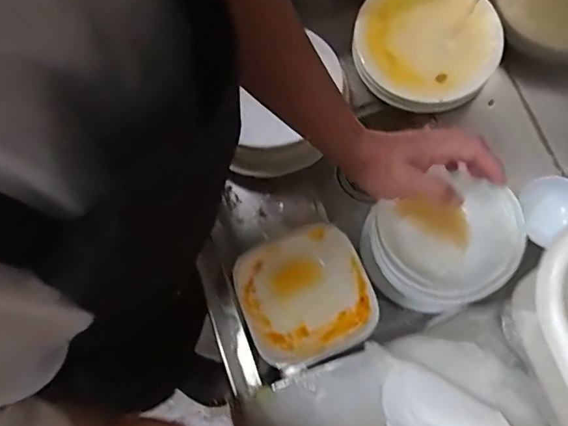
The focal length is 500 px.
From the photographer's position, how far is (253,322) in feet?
1.955

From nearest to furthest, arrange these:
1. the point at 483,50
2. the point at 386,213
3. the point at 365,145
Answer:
the point at 365,145, the point at 386,213, the point at 483,50

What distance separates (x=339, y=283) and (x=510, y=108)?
47.5 cm

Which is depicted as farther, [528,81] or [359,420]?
[528,81]

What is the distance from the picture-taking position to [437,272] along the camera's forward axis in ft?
2.156

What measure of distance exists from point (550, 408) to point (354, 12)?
64.4 centimetres

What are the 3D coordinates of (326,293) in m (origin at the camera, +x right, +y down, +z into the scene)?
(0.052, 0.099, 0.616)

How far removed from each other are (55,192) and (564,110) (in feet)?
2.642

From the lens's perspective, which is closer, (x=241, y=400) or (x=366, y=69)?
(x=241, y=400)

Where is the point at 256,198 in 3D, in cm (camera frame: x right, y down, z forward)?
(-4.6, -2.3, 82.0)

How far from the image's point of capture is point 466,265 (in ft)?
2.124

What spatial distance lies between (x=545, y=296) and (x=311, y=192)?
48.0cm

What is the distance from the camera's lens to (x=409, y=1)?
32.97 inches

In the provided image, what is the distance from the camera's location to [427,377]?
0.538m

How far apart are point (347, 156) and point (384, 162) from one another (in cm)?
3.8

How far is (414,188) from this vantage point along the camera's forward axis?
0.490 m

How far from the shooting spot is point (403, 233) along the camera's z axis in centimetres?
67.6

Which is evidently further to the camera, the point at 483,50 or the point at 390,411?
the point at 483,50

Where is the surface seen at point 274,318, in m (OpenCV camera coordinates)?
(-0.011, 0.130, 0.618)

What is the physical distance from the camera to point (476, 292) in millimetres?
635

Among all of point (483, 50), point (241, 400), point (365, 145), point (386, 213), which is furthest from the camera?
point (483, 50)

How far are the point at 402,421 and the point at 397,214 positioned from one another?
0.278 m

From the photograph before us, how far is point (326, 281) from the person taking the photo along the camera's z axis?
61.9 cm
